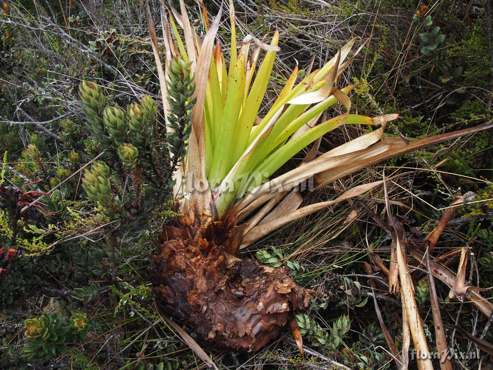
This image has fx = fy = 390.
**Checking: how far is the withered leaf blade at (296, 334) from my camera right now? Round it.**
22 in.

